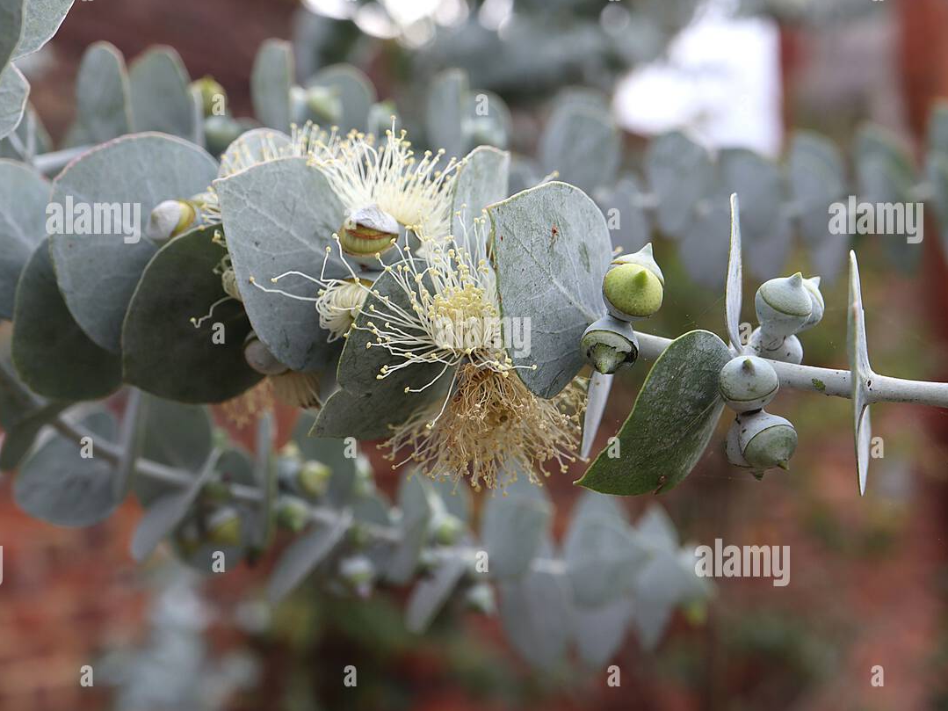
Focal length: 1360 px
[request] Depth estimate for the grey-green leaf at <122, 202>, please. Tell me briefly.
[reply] 243 mm, roughly.
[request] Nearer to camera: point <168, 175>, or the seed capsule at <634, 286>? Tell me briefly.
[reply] The seed capsule at <634, 286>, I think.
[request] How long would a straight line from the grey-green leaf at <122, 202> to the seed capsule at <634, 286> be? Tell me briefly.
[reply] Roughly 95 mm in a straight line.
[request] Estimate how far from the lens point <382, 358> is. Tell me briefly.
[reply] Roughly 221 mm.
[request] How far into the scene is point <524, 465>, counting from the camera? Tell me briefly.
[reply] It's 238 mm away.
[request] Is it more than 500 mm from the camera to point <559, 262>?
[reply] no
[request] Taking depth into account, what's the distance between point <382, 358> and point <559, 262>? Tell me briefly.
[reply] Looks like 33 mm.
